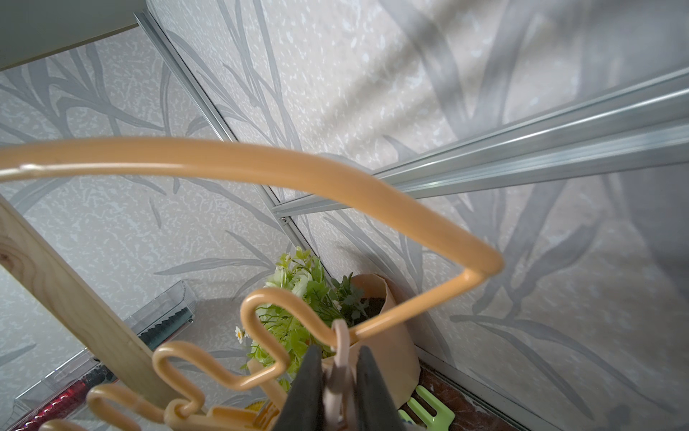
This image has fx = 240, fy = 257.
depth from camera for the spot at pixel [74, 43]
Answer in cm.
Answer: 54.0 cm
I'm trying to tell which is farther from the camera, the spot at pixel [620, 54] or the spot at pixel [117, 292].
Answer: the spot at pixel [117, 292]
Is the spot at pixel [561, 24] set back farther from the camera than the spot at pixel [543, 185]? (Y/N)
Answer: N
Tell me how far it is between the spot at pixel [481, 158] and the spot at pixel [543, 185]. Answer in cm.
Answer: 6.1 cm
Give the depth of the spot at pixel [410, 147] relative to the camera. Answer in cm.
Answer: 25.7 cm
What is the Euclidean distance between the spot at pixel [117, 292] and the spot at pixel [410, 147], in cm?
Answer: 71.1 cm
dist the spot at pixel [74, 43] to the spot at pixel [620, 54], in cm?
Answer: 88.8 cm
